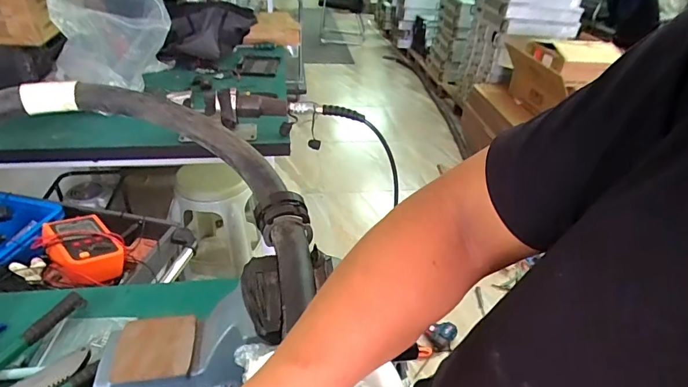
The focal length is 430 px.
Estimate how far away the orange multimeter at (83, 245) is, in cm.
85.2
